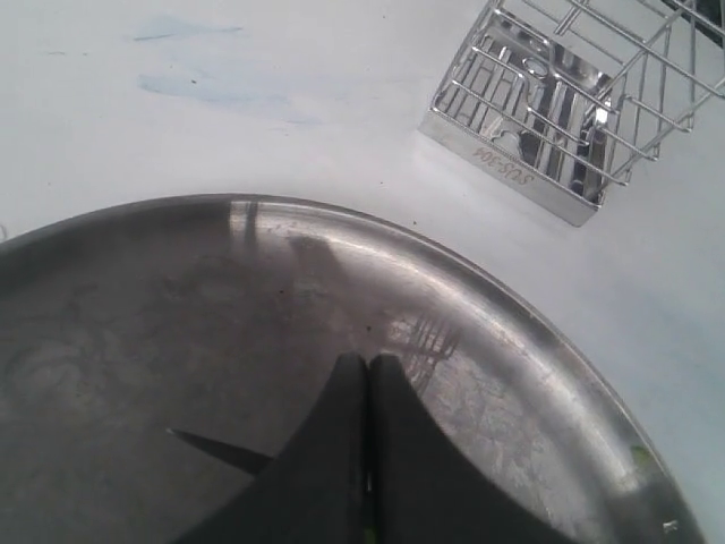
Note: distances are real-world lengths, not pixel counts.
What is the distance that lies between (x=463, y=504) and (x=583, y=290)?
8.46 inches

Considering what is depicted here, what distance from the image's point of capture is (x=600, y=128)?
0.35 meters

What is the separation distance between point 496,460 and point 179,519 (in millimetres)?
104

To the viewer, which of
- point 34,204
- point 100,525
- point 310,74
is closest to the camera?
point 100,525

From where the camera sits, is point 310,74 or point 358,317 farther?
point 310,74

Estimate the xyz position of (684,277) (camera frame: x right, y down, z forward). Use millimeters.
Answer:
(171, 16, 298)

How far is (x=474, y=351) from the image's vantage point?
0.694ft

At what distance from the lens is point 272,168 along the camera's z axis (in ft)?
0.76

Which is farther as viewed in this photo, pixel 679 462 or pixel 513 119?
pixel 513 119

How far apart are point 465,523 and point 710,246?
328 mm

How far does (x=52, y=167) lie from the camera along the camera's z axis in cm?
19.3

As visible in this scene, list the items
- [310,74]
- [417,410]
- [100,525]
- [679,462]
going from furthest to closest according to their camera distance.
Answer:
[310,74] → [679,462] → [100,525] → [417,410]

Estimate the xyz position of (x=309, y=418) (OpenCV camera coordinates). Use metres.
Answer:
(-0.008, 0.027, 0.089)

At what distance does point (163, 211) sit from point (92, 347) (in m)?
0.05

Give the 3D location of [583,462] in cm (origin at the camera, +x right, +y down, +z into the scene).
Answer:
(8.0, 7.7, 20.2)

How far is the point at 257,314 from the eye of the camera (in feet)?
0.61

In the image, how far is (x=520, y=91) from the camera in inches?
13.64

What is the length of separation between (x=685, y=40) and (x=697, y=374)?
401 mm

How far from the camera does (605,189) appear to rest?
0.938 ft

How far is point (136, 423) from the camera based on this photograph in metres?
0.15

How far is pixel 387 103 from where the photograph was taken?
28.8 cm

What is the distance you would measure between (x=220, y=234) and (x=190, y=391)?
0.177 ft

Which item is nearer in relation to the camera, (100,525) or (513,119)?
(100,525)
